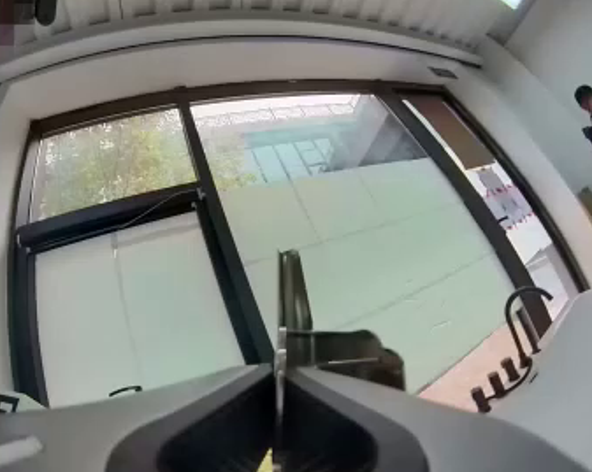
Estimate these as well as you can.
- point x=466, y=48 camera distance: 85 inches.
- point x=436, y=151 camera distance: 66 inches.
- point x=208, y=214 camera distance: 46 inches.
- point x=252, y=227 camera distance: 48 inches.
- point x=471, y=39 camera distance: 84 inches.
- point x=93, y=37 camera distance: 40 inches.
